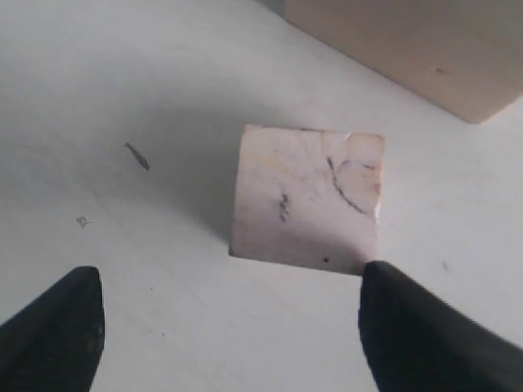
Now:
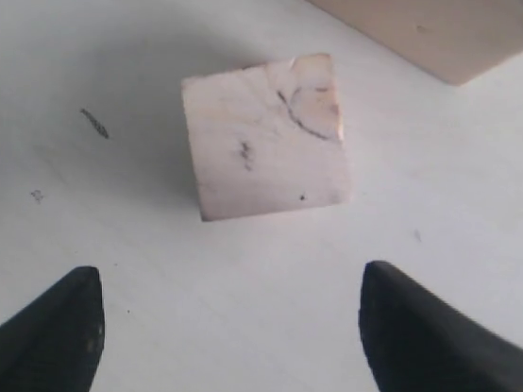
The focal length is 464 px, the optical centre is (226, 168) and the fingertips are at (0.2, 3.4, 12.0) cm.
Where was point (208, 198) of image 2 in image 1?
[240, 235]
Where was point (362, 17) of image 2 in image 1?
[388, 64]
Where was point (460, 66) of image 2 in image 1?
[479, 107]
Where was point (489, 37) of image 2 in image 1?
[502, 76]
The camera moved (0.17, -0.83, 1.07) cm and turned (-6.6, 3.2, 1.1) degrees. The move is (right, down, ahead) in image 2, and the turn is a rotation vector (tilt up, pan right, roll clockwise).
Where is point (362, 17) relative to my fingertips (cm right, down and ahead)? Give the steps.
In image 1: (388, 64)
Lens distortion: small, but the shift is too small to rely on once the turn is undone
Depth ≈ 14.8 cm
Right of the camera = (x - centre x) * depth / focal length = (362 - 226) * 14.8 / 464 = 4.3 cm
Down from the camera = (y - centre y) * depth / focal length = (17 - 168) * 14.8 / 464 = -4.8 cm
From the fingertips = (right, down, depth) - fingertips = (4.3, -4.8, 14.8) - (0.2, 3.4, 12.0) = (4.1, -8.2, 2.8) cm
Between the fingers? no
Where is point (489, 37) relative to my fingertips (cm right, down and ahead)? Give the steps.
In image 1: (502, 76)
Lens distortion: small
Corrected for the turn = (502, 76) rotated by (6.6, -3.2, -1.1) degrees = (473, 18)
Shift in y = 18 - 37 = -19 px
Pixels from centre = 18 - 168 = -150 px
Depth = (focal length * move down - pixels from centre * move ahead) / shift = (464 * (-0.83) - (-150) * 1.07) / (-19) = (-385.12 - (-160.5)) / (-19) = -224.62 / (-19) = 11.8 cm
Right of the camera = (x - centre x) * depth / focal length = (489 - 226) * 11.8 / 464 = 6.7 cm
Down from the camera = (y - centre y) * depth / focal length = (37 - 168) * 11.8 / 464 = -3.3 cm
From the fingertips = (right, down, depth) - fingertips = (6.7, -3.3, 11.8) - (0.2, 3.4, 12.0) = (6.5, -6.7, -0.2) cm
Between the fingers? no
